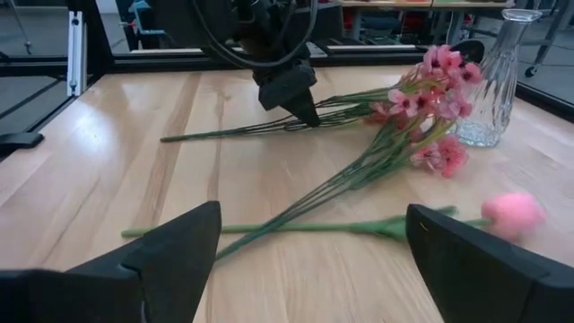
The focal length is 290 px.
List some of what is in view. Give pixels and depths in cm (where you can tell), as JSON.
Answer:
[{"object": "glass vase", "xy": [499, 81]}, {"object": "pink blossoms", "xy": [435, 99], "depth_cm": 28.4}]

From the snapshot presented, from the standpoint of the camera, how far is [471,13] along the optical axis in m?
3.260

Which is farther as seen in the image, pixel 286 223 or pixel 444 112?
pixel 444 112

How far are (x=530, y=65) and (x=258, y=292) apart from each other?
4.360 m

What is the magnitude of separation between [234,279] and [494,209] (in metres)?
0.206

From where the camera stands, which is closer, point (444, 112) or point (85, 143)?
point (444, 112)

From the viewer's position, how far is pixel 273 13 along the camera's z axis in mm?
284

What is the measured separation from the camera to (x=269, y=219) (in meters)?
0.244

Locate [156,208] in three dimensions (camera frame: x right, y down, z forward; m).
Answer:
(-0.115, 0.040, 0.252)

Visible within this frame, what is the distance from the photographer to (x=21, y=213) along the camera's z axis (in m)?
0.245

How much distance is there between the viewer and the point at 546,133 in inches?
15.03

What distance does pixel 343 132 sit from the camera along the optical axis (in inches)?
14.75

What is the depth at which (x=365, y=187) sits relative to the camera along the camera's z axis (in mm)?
282

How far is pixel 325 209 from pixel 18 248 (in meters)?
0.239

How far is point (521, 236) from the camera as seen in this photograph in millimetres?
233

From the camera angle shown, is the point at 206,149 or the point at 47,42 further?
the point at 47,42

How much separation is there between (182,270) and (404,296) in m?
0.165

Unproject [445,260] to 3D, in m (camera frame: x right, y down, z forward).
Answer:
(0.046, 0.028, 0.084)
